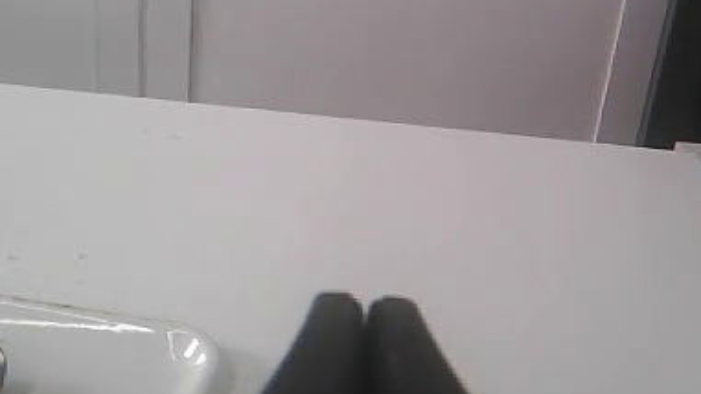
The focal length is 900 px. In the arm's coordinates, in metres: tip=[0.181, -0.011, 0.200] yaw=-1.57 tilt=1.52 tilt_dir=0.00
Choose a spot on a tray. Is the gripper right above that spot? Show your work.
Tray: pixel (177, 350)
Where the gripper would land: below the image
Gap right in the image ≈ -0.082 m
Gap up in the image ≈ 0.274 m
Image right, in the arm's axes = (cos(yaw), sin(yaw)) = (cos(-1.57), sin(-1.57)) = (0.001, -1.000)
Image up, in the arm's axes = (-sin(yaw), cos(yaw)) = (1.000, 0.001)
Move = gap right · image right + gap up · image up = -0.082 · (0.001, -1.000) + 0.274 · (1.000, 0.001) = (0.274, 0.082) m
New position = tip + move = (0.181, -0.011) + (0.274, 0.082) = (0.455, 0.071) m
Distance to move = √(0.274² + 0.082²) = 0.286 m
Lined up (within 0.02 m)? 0.286 ≥ 0.02, so no
